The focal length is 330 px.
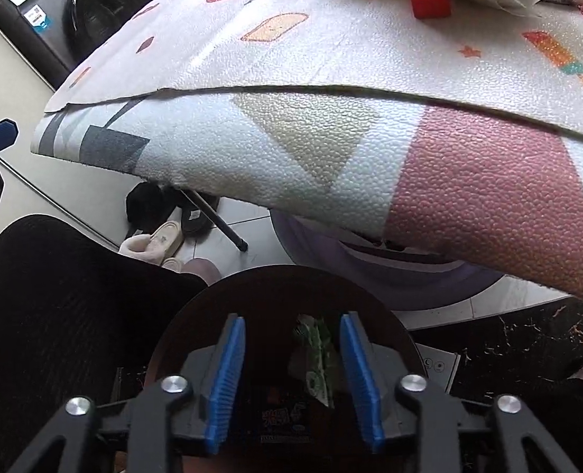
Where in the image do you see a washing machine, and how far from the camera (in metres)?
(80, 11), 0.607 metres

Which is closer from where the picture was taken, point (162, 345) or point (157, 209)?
point (162, 345)

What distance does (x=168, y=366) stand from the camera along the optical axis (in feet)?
0.928

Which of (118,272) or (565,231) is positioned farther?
(118,272)

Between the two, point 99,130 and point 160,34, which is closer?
point 99,130

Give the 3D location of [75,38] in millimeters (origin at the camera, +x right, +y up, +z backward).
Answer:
(-590, 546, -620)

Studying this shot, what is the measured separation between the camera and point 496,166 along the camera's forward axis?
97mm

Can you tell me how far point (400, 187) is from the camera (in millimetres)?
112

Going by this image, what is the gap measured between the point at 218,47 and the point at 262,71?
0.075 m

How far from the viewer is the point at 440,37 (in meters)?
0.137

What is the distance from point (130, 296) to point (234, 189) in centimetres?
25.2

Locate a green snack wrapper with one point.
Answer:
(316, 358)

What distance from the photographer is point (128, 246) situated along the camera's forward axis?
0.770 metres

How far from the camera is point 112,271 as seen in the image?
0.321 m

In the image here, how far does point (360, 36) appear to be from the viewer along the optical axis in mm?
158

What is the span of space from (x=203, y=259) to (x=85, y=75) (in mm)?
492

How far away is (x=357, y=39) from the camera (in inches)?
6.20

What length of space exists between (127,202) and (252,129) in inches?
32.86

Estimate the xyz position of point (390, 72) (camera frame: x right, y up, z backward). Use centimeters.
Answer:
(4.6, 7.7, -13.3)
